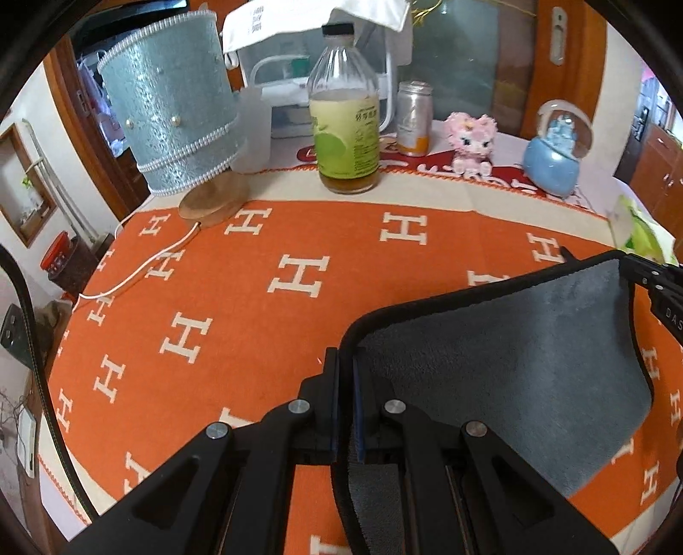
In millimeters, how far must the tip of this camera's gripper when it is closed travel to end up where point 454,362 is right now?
86

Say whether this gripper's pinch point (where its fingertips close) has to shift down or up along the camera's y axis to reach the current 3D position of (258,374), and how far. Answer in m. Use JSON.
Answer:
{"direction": "down", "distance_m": 0.029}

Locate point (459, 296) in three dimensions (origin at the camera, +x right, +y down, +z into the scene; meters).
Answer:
(0.094, 0.006, 0.192)

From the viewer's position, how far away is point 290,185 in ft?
1.040

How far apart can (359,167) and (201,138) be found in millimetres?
169

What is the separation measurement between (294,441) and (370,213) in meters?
0.246

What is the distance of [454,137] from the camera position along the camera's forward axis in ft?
0.942

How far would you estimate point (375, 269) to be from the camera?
230mm

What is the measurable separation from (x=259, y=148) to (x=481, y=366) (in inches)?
14.73

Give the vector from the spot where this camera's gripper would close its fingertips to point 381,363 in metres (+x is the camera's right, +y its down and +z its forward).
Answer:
(0.028, 0.014, 0.036)

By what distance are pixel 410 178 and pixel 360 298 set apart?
0.631 ft

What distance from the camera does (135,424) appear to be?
157 millimetres

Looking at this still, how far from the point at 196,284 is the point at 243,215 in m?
0.104

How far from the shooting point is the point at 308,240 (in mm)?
257

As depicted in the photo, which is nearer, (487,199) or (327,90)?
(327,90)

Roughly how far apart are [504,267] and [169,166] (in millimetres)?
345

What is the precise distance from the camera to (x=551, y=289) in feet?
0.609

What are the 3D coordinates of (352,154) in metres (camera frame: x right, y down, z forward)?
(0.013, -0.140, 0.247)

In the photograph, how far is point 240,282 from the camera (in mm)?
234

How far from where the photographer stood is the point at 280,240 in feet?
0.855

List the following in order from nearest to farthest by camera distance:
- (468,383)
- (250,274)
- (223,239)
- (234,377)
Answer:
(468,383) → (234,377) → (250,274) → (223,239)

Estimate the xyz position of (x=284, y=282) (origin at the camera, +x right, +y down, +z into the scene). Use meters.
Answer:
(-0.049, -0.006, 0.230)

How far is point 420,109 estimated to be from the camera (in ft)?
0.949

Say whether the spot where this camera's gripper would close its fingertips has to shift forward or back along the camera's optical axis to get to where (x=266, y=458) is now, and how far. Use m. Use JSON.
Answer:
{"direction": "back", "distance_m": 0.076}

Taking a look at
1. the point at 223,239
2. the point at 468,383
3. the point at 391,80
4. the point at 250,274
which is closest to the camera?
the point at 468,383

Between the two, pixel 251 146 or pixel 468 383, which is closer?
pixel 468 383

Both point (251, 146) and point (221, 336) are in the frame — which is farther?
point (251, 146)
